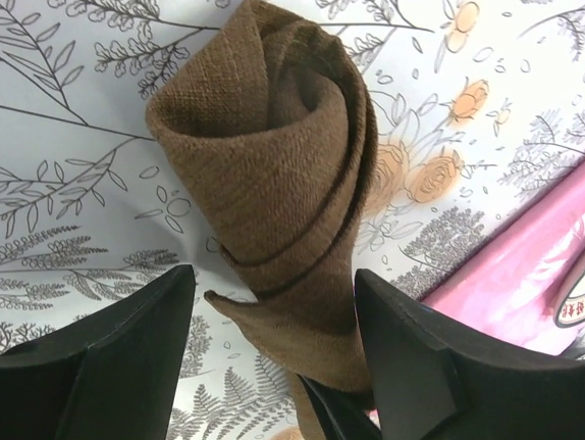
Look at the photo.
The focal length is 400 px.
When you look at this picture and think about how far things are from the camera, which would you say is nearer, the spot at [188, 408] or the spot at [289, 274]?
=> spot at [289, 274]
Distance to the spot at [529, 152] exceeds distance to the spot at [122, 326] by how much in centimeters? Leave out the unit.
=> 13.9
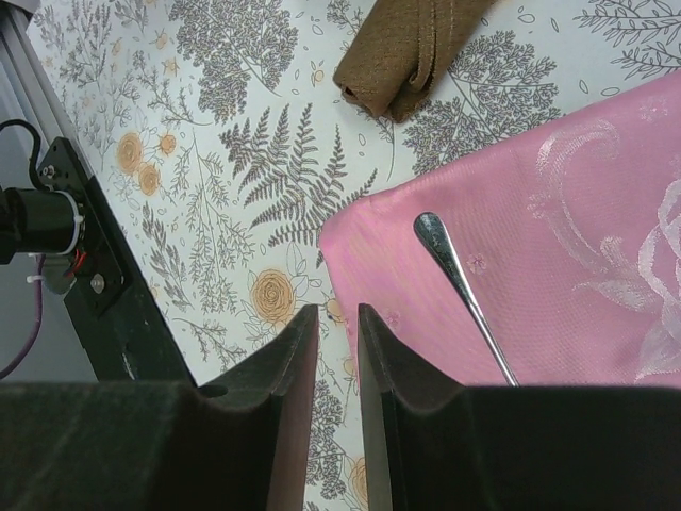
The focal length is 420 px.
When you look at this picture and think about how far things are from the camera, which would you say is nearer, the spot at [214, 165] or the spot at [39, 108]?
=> spot at [214, 165]
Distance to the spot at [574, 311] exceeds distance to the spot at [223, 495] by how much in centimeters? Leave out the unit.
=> 16.7
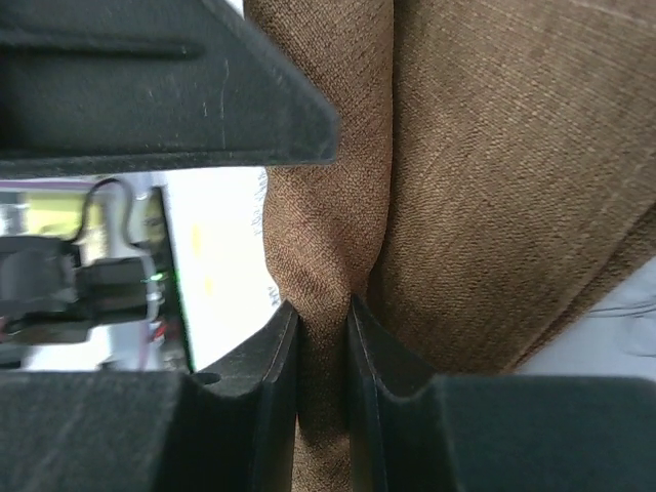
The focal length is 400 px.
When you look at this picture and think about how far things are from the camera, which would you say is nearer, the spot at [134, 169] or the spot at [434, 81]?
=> spot at [134, 169]
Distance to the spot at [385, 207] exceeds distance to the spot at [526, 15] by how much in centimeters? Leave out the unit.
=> 2.8
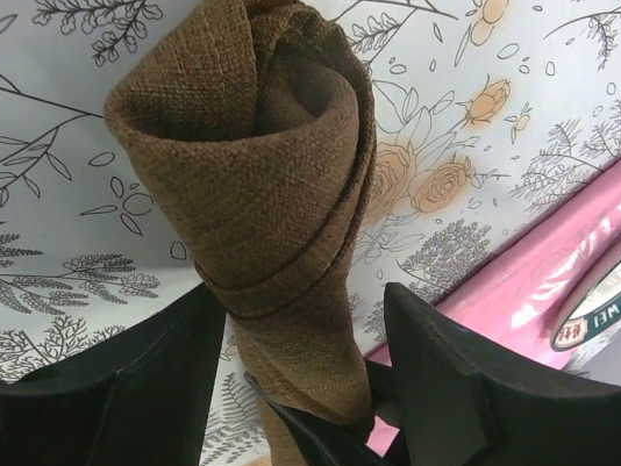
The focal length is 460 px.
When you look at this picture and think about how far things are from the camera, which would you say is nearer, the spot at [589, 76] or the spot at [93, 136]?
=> spot at [93, 136]
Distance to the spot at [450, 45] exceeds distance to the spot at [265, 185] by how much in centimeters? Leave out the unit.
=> 5.9
